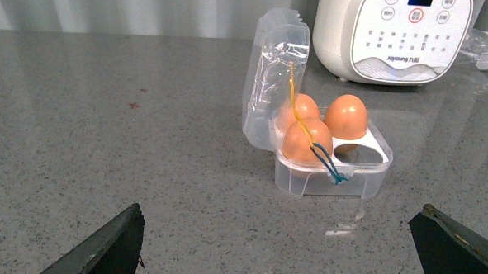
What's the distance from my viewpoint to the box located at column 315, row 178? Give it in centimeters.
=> 27.0 cm
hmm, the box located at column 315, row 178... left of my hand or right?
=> right
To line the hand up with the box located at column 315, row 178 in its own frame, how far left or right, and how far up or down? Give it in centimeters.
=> right 4.6 cm, then down 8.8 cm
